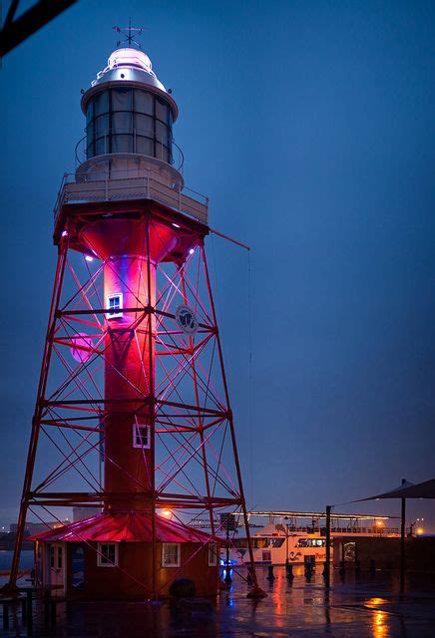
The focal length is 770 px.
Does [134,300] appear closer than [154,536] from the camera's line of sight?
No

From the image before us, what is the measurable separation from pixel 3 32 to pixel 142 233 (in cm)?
2872

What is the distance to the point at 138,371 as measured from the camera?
1449 inches

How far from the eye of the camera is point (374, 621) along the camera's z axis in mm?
25188

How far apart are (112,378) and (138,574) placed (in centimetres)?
927

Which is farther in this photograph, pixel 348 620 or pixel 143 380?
pixel 143 380

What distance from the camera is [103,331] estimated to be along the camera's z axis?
3869 centimetres

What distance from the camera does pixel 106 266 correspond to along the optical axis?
126 ft

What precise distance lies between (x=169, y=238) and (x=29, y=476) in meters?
13.5

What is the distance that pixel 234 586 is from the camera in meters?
41.1

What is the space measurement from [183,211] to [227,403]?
9680mm

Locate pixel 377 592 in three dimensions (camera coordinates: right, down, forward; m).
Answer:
(7.67, 13.12, 36.94)

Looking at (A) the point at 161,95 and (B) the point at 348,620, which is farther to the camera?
(A) the point at 161,95

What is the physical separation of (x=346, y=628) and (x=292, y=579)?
2361cm

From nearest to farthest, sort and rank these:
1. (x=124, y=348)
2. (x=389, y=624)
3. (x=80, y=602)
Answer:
(x=389, y=624)
(x=80, y=602)
(x=124, y=348)

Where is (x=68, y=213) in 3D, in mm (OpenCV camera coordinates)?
(-7083, -4999, 36625)

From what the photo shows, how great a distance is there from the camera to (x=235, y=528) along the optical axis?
54156 mm

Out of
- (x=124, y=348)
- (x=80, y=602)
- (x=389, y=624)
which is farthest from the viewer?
(x=124, y=348)

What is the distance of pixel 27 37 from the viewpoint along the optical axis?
8969mm

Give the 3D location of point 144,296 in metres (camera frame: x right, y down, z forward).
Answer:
(-3.61, -1.11, 37.97)

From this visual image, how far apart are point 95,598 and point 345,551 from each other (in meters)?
43.6

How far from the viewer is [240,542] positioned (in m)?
79.5

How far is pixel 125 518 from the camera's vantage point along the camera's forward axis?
1336 inches
